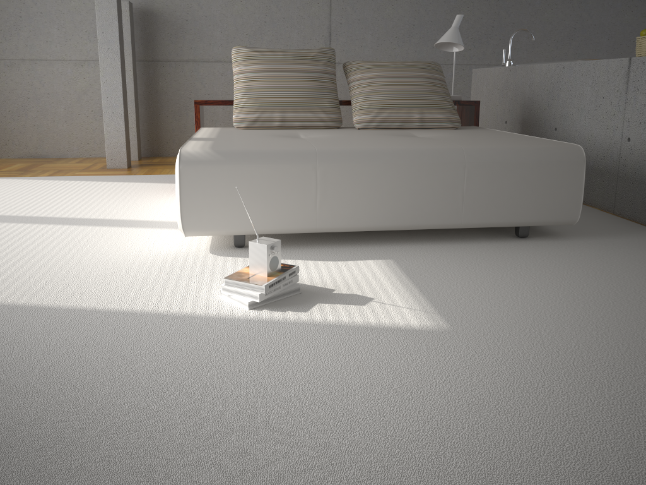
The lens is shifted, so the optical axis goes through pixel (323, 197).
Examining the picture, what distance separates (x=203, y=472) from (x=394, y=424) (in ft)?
1.56

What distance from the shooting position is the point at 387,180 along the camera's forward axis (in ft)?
9.31

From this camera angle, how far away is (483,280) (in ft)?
7.98

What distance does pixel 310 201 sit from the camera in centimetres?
280

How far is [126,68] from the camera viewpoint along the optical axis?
19.6 ft

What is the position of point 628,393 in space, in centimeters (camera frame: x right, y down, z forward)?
(84, 54, 153)

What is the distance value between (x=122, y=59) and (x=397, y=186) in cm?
376

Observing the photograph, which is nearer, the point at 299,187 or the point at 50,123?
the point at 299,187

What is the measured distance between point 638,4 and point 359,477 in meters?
7.60

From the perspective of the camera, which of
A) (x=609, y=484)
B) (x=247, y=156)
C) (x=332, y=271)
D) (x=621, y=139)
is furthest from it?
(x=621, y=139)

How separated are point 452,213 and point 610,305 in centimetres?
94

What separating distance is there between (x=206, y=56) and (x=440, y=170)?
169 inches

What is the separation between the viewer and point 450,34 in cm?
452

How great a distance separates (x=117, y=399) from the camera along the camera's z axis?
1.49 m

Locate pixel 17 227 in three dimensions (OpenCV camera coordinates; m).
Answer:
(-1.80, 0.17, 3.29)

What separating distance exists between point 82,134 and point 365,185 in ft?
15.4

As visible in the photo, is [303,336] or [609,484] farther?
[303,336]

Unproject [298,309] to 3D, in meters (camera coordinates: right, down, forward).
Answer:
(-0.09, 0.42, 2.10)

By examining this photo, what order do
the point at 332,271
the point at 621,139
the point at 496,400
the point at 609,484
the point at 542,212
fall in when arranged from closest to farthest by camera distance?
the point at 609,484, the point at 496,400, the point at 332,271, the point at 542,212, the point at 621,139

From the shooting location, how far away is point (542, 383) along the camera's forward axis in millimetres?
1588

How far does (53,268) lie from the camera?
2.56 metres

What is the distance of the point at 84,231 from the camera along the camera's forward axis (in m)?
3.20

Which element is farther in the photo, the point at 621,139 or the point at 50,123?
the point at 50,123
